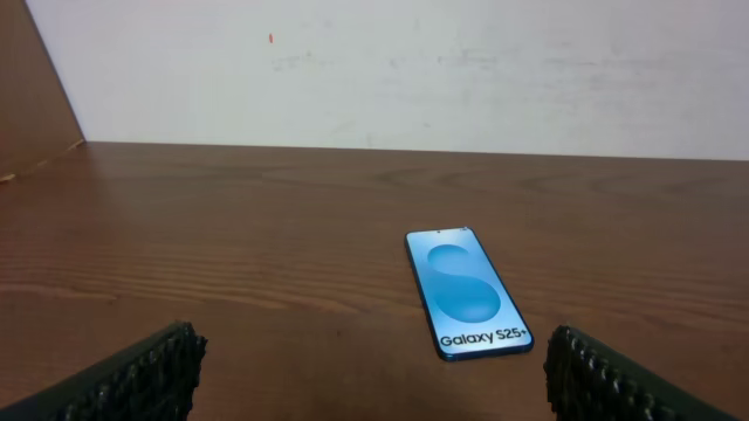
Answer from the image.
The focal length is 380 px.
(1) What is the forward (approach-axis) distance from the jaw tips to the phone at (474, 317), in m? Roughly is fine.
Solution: about 0.17 metres
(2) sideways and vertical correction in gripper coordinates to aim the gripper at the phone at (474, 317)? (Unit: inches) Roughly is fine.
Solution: 3 inches right, then 6 inches down
